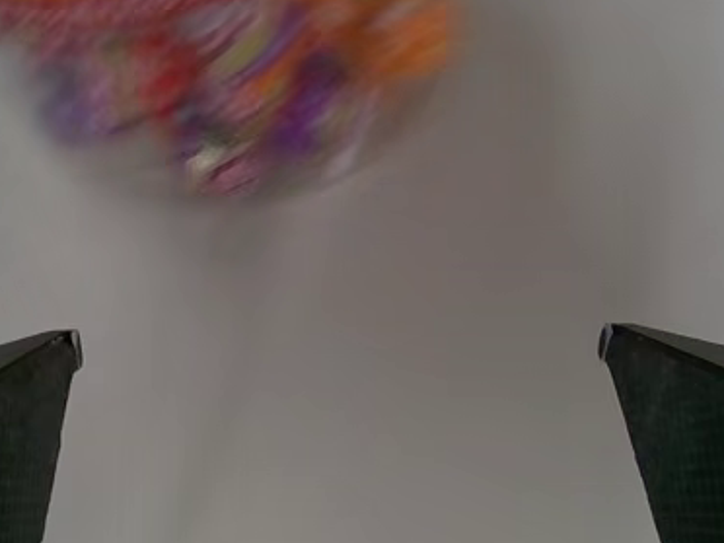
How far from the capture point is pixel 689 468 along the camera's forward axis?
0.279 feet

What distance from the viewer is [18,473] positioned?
0.261 feet

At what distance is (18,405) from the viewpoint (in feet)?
0.264

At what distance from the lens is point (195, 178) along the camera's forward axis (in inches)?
9.00

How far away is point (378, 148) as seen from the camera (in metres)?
0.234

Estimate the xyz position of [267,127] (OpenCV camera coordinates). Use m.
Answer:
(-0.026, -0.039, 0.211)

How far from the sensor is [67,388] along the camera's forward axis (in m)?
0.097

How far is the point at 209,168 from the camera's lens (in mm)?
224

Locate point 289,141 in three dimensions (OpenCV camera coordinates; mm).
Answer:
(-21, -37, 218)

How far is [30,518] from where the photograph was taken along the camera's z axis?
0.083 meters

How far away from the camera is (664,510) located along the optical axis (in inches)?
3.56

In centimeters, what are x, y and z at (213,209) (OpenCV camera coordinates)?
(-4.5, -1.9, 23.2)
